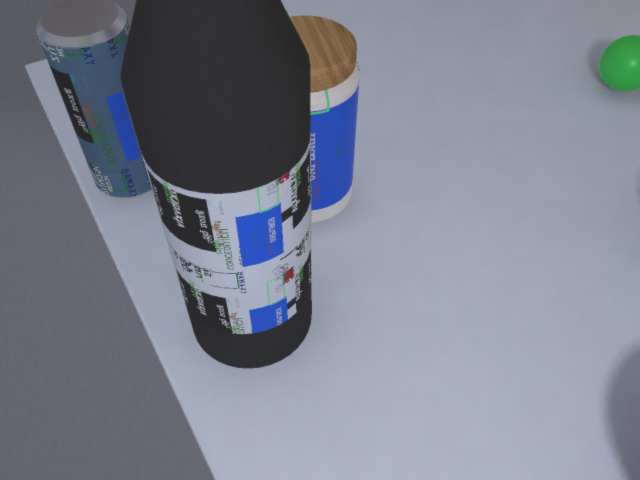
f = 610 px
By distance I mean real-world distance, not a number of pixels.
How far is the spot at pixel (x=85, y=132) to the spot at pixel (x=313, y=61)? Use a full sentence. The segment joining the spot at pixel (x=85, y=132) and the spot at pixel (x=313, y=61) has a length of 16.5 cm.
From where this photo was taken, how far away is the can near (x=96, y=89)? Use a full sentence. In this image, the depth of the can near (x=96, y=89) is roughly 37.6 cm.
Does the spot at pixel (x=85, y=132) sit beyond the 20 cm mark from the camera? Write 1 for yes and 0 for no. 1
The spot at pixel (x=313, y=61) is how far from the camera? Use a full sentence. The spot at pixel (x=313, y=61) lies at roughly 34.7 cm from the camera.
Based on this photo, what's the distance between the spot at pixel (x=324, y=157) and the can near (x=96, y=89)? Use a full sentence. The spot at pixel (x=324, y=157) and the can near (x=96, y=89) are 14.7 cm apart.
